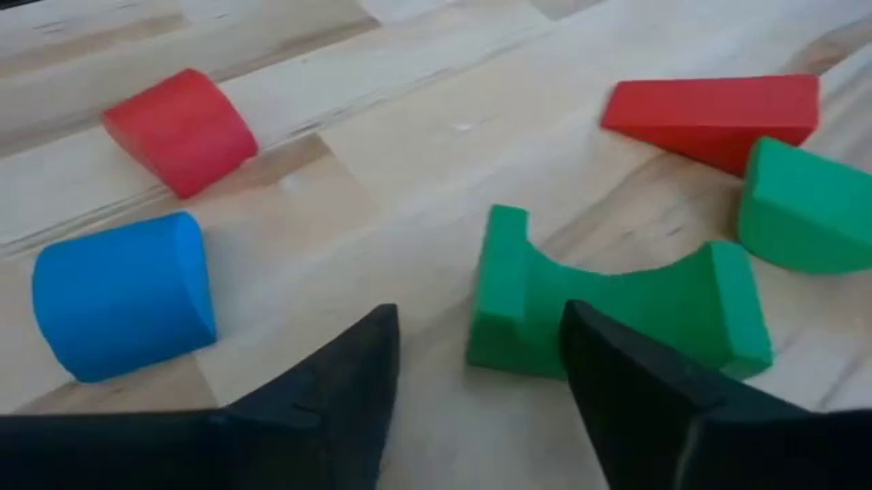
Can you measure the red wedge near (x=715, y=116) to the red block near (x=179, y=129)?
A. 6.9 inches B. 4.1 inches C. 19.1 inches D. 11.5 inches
A. 6.9 inches
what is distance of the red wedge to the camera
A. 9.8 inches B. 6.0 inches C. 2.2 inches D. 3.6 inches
B. 6.0 inches
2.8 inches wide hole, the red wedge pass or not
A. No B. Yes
B. Yes
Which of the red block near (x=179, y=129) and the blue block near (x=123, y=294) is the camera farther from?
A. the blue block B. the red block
B. the red block
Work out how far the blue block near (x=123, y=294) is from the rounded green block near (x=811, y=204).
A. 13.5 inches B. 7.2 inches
B. 7.2 inches
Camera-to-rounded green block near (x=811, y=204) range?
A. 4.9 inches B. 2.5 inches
A. 4.9 inches
